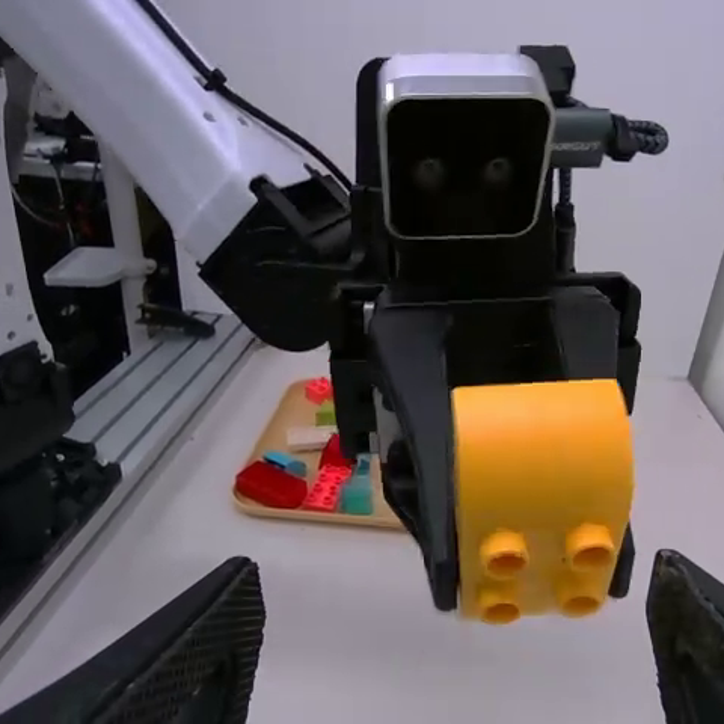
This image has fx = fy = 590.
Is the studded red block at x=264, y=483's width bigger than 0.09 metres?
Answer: no
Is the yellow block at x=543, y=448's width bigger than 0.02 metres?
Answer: yes
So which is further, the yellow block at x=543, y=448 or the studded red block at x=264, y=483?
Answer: Farther: the studded red block
